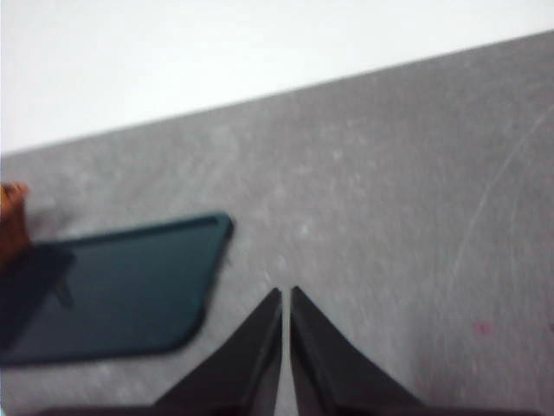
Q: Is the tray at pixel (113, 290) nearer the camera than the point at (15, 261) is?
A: yes
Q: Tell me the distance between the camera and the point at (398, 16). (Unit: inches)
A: 23.7
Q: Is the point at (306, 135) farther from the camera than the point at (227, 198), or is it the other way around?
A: point at (306, 135)
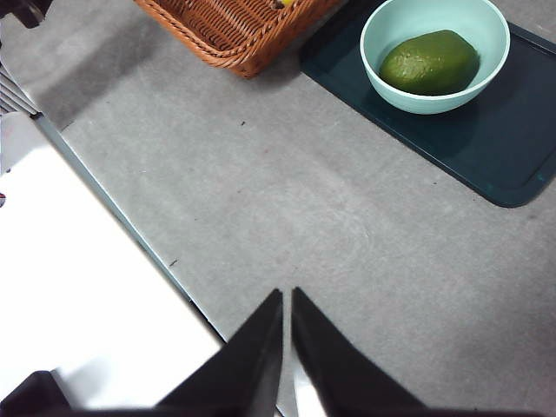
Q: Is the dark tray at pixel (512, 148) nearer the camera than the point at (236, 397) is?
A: no
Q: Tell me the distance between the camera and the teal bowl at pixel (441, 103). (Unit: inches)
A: 12.6
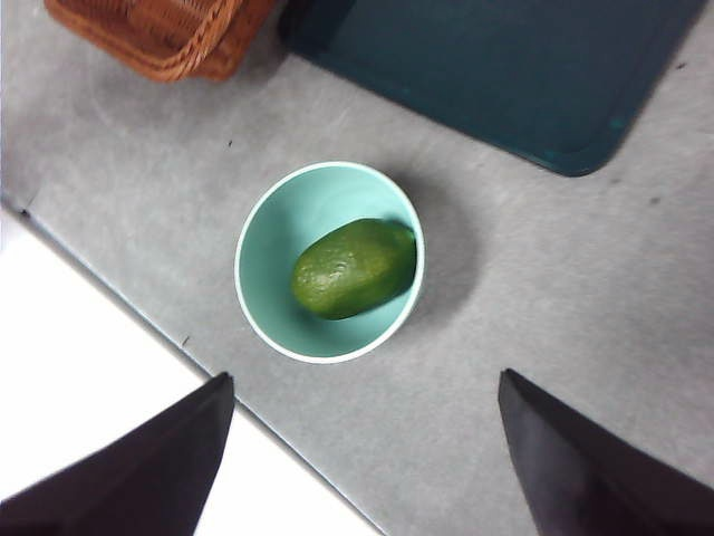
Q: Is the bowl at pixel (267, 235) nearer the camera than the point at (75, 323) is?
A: yes
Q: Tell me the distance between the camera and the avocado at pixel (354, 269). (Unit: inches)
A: 11.5
